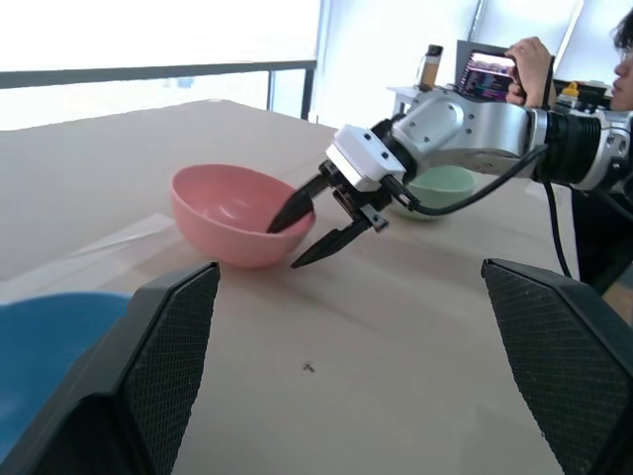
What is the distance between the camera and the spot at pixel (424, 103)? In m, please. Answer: about 0.324 meters
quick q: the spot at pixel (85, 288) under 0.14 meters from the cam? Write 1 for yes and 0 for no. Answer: 0
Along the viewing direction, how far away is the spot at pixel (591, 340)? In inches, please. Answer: about 2.5 inches
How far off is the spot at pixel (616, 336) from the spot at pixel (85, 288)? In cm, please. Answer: about 34.1 centimeters
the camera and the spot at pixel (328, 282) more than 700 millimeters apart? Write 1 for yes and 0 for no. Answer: 0
